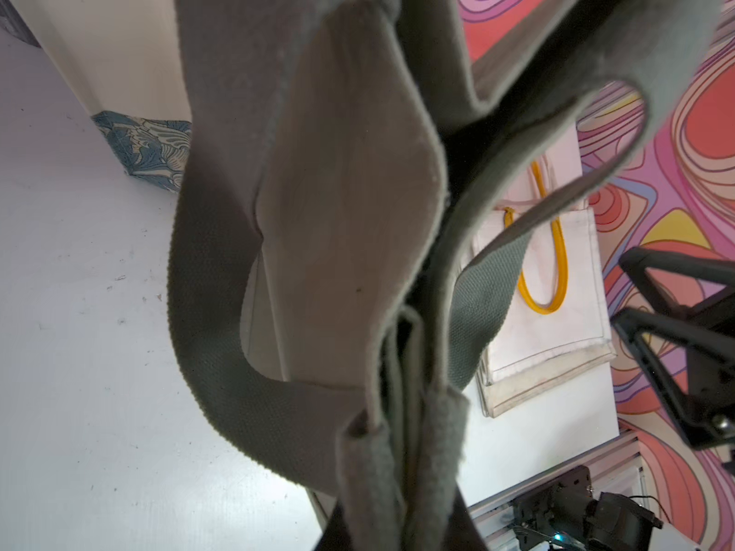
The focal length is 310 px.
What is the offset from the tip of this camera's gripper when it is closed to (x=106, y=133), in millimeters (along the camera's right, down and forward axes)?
(-215, -155, 169)

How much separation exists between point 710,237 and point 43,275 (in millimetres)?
982

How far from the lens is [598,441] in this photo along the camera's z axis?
58.4 cm

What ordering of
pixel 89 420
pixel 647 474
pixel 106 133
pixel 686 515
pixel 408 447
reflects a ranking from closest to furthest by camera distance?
1. pixel 408 447
2. pixel 106 133
3. pixel 89 420
4. pixel 686 515
5. pixel 647 474

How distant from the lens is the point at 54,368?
29.5 centimetres

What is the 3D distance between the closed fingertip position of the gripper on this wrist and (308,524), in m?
0.345

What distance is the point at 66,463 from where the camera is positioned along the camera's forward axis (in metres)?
0.290

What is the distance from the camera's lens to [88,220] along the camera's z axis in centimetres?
31.7

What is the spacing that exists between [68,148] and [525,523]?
0.722 metres

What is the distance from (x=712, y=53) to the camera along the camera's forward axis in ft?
1.771

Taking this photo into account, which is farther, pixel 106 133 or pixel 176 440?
pixel 176 440

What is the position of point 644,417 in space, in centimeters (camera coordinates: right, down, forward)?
(61.4, 29.4, 63.0)

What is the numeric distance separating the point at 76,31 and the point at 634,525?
695mm

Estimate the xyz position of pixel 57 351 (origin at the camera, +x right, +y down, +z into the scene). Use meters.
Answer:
(-0.269, 0.062, 0.297)

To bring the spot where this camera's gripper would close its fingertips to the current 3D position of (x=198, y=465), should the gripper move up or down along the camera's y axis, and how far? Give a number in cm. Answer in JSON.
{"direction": "down", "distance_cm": 12.7}

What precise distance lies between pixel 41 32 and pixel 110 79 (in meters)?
0.035

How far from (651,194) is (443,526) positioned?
86.5 cm

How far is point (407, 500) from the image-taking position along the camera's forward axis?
0.203 ft

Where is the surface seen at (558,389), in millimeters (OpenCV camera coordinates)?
(361, 201, 552)

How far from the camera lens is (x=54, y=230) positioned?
0.306m

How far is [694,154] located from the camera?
560 millimetres

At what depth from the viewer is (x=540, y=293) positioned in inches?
20.98

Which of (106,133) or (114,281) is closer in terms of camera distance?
(106,133)

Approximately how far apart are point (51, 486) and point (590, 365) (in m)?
0.773

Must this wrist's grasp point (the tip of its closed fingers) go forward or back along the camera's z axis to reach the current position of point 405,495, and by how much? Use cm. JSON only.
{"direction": "back", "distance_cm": 3.3}

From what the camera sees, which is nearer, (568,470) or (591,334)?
(568,470)

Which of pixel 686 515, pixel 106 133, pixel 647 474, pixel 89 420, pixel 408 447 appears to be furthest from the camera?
pixel 647 474
